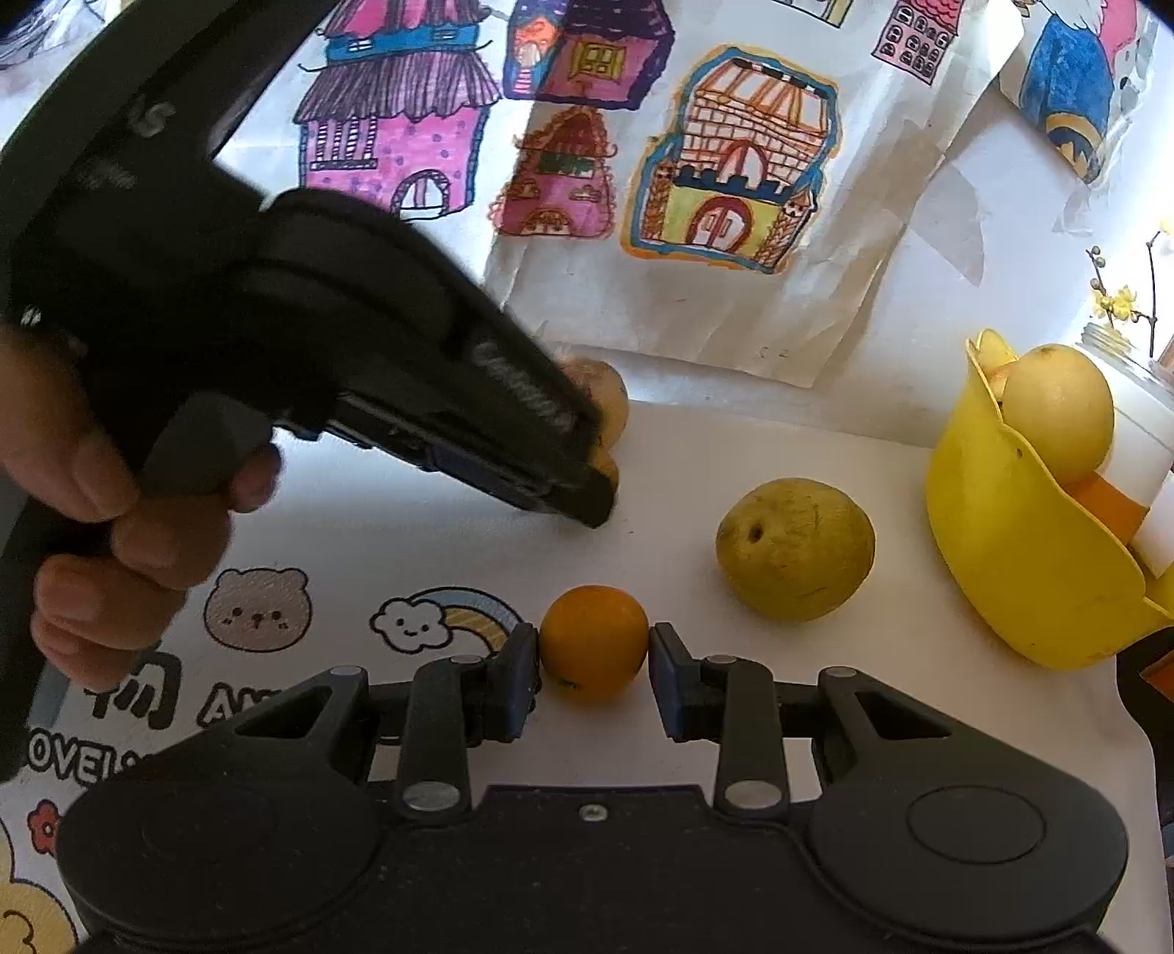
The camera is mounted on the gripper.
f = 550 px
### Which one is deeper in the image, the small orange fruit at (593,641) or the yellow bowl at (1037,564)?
yellow bowl

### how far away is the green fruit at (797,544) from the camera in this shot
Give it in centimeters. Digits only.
17.3

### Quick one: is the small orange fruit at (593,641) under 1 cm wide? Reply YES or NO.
NO.

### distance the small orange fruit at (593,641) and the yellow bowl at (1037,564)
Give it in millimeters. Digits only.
199

